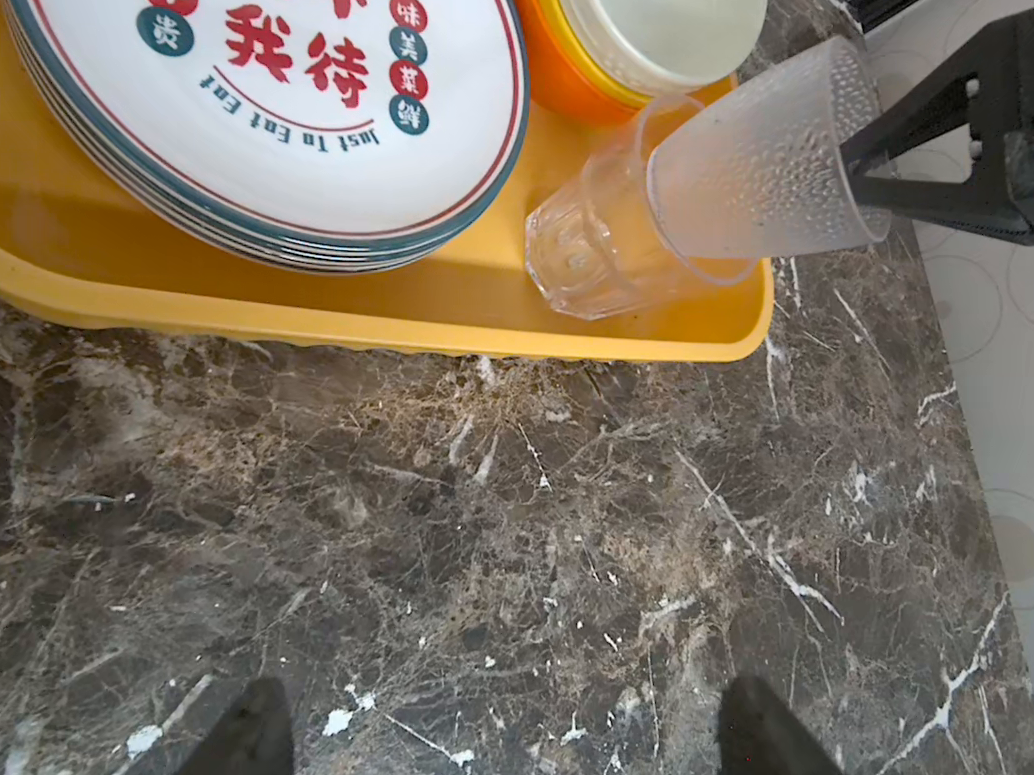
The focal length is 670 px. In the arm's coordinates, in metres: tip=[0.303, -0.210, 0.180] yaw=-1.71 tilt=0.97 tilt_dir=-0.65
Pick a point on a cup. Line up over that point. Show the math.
Cup: at (603, 264)
Where the gripper would land: (202, 653)
Offset right in the picture ≈ 0.136 m
Offset up in the picture ≈ 0.146 m
Picture right, in the arm's axes = (cos(yaw), sin(yaw)) = (cos(-1.71), sin(-1.71)) = (-0.139, -0.990)
Picture up, in the arm's axes = (-sin(yaw), cos(yaw)) = (0.990, -0.139)
Move = offset right × picture right + offset up × picture up = 0.136 × (-0.139, -0.990) + 0.146 × (0.990, -0.139) = (0.126, -0.155) m
New position = tip + move = (0.303, -0.210) + (0.126, -0.155) = (0.429, -0.365) m
Distance to move = √(0.126² + (-0.155)²) = 0.200 m
Lined up to begin with (within 0.02 m)? 0.200 ≥ 0.02, so no
